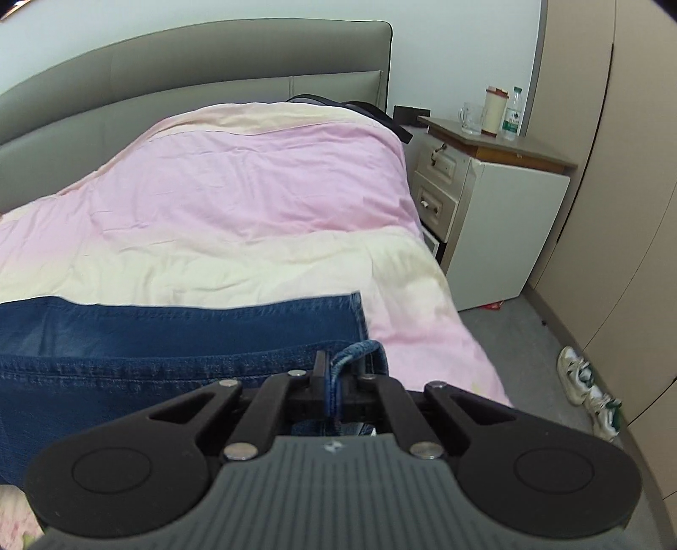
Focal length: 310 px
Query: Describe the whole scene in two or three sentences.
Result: A dark gripper holds part of a blue denim item lying on a bed with pink and cream bedding and a curved grey headboard. Beside the bed is a small cabinet with drawers, holding a clear glass mug, a cup and a clear bottle. On the right, a pair of shoes sits on the grey floor next to tall beige cabinet doors.
Query: is the point seen at column 511, row 114 closer than 690 mm to the camera
Return a boolean.
Result: False
Query: Along the viewing direction, how far away is the nightstand seen at column 487, row 195? Tell me briefly.
Result: Roughly 985 mm.
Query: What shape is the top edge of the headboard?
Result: A gentle curve
Query: I need to know if the bed seen at column 254, row 191 is closer than 400 mm to the camera. Return a boolean.
Result: False
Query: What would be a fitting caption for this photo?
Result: Gripper handling denim on a bed
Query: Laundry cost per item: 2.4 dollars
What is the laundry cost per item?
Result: The laundry cost is 2.4 dollars per item.
Query: Looking at this photo, what's the depth of the jeans seen at column 169, row 339? Answer in a sentence.
Result: That's 394 mm.
